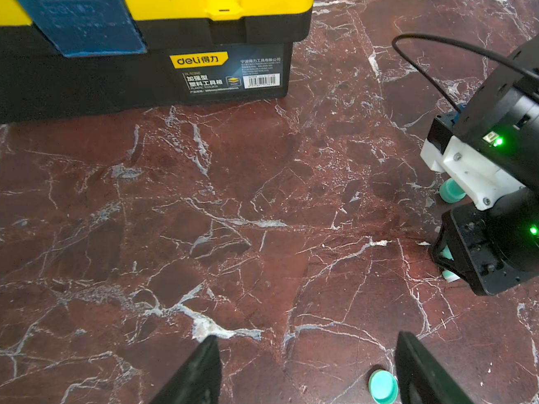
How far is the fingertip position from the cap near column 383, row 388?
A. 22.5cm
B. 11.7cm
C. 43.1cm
A
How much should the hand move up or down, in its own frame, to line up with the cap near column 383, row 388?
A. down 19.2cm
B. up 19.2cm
A
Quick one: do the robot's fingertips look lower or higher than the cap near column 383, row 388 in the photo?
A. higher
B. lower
A
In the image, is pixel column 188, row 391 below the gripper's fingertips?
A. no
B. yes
B
